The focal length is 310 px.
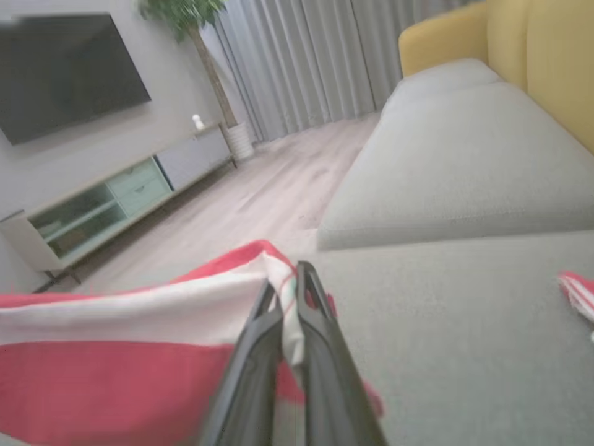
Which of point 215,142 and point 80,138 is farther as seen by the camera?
point 215,142

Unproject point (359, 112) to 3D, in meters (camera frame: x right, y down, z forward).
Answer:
(0.745, -1.308, 3.747)

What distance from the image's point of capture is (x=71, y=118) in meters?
2.204

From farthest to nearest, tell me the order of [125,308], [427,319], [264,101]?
[264,101]
[427,319]
[125,308]

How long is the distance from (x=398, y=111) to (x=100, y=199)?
1989 millimetres

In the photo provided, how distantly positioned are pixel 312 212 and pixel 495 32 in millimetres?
1579

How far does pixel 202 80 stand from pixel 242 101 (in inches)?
25.77

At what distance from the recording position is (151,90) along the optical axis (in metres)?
2.918

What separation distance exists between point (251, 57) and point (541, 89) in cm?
343.0

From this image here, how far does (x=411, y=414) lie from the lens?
0.236m

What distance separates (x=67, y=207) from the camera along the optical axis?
1.918m

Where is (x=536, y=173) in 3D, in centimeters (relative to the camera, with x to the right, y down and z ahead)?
(43.8, -9.0, 56.5)

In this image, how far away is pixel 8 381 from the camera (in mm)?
114

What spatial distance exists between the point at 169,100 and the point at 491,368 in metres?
3.464

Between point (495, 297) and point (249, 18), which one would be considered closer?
point (495, 297)

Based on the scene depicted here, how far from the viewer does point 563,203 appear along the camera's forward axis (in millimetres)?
495

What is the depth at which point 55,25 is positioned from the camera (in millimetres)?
2188

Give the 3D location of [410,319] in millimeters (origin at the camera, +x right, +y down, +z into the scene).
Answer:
(122, 103, 321)

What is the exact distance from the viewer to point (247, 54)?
3.807 metres

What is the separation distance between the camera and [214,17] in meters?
3.276

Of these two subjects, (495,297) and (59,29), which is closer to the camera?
(495,297)

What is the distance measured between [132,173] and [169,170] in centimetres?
33.7

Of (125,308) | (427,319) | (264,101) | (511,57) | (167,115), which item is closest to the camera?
(125,308)
